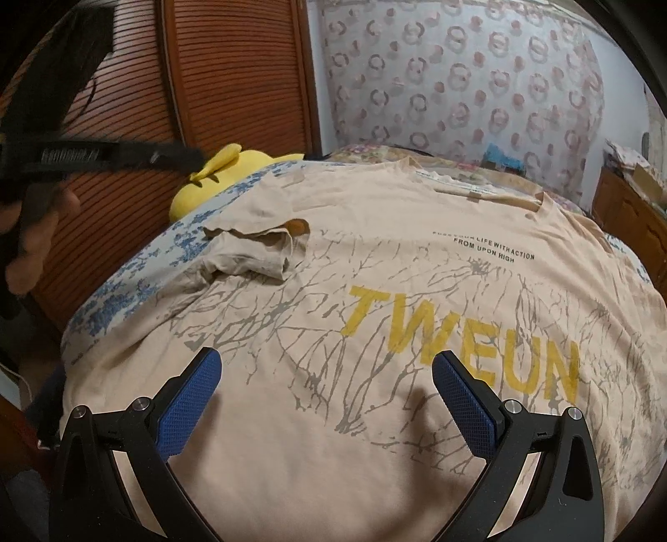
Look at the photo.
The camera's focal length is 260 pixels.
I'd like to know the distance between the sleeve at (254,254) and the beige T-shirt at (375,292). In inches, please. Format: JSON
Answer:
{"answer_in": 4}
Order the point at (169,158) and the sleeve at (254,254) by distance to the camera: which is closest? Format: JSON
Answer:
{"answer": "point at (169,158)"}
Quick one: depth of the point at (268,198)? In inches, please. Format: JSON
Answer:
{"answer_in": 12}
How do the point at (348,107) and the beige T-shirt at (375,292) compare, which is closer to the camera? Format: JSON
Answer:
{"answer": "beige T-shirt at (375,292)"}
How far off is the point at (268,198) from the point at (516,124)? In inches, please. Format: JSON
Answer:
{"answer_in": 77}
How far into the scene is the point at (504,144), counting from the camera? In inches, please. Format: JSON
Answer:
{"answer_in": 54}
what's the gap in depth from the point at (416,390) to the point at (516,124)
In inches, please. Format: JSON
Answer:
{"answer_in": 43}
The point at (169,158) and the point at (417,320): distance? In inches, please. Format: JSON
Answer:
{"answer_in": 7}
